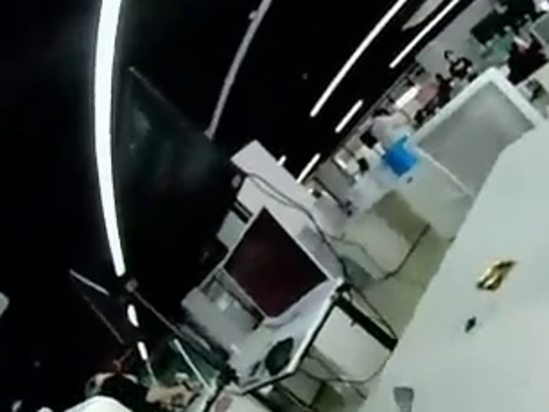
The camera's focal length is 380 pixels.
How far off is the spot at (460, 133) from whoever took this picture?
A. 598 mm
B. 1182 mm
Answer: B.
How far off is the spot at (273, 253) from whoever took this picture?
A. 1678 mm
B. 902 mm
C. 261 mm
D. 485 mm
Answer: B.
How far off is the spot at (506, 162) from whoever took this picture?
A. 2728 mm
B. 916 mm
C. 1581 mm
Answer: B.
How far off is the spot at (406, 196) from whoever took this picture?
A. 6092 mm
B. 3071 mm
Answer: B.
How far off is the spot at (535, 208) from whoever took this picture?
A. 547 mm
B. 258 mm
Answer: A.
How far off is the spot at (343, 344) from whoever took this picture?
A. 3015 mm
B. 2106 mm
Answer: B.
